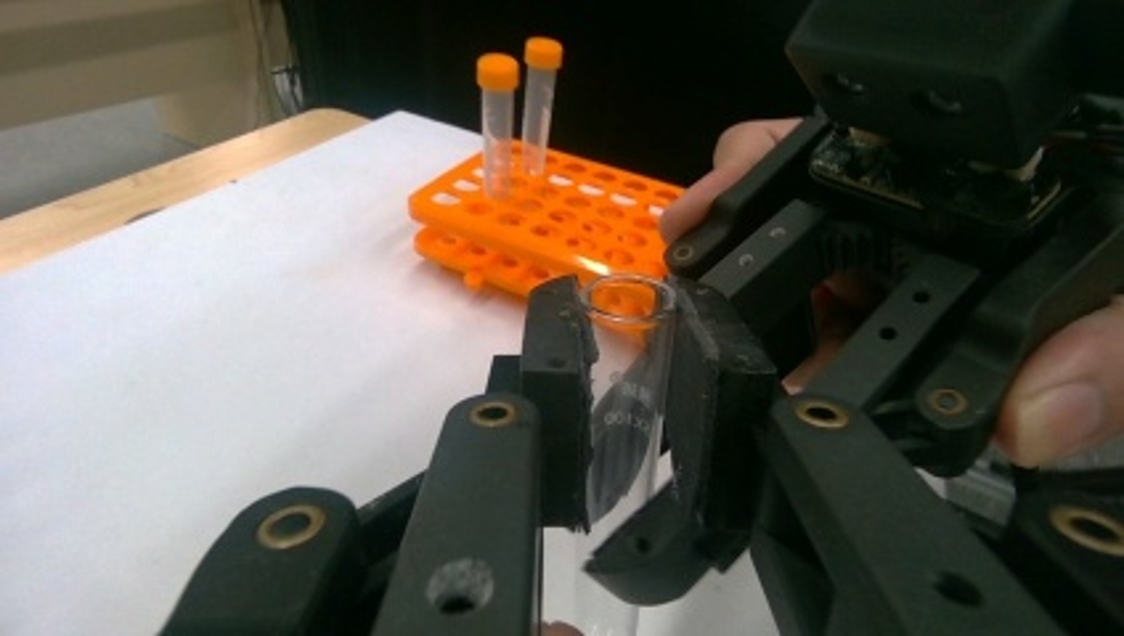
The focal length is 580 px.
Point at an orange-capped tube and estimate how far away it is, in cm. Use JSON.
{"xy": [497, 67], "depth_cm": 29.4}
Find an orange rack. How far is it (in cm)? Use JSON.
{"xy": [576, 221], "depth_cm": 34.0}
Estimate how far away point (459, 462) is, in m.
0.07
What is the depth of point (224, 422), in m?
0.26
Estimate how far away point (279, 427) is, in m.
0.26
